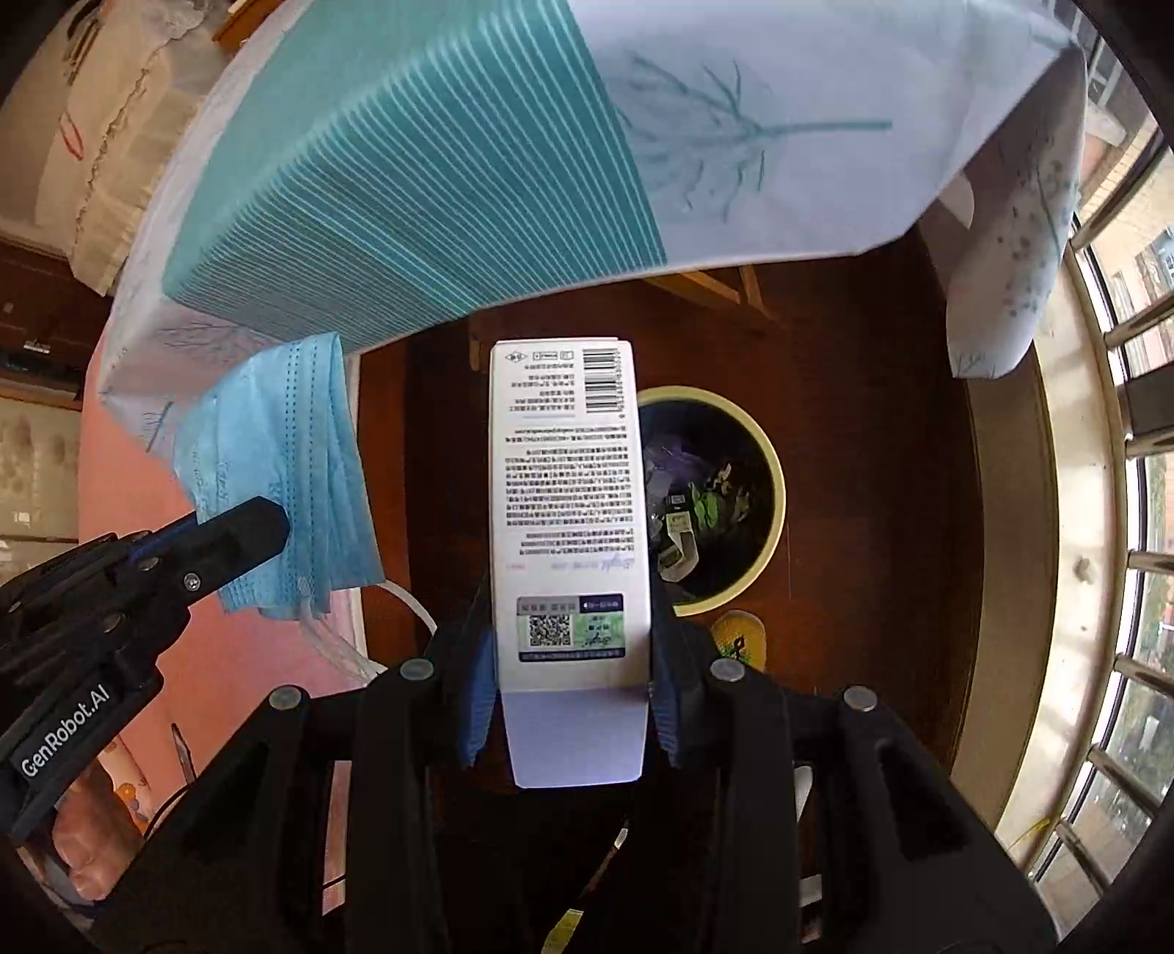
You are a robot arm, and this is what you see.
the mask z distance from camera ... 4.9 inches
the white printed carton width ... 1.5 inches
straight-line distance the mask at (293, 470) to the white printed carton at (569, 484) ... 3.5 inches
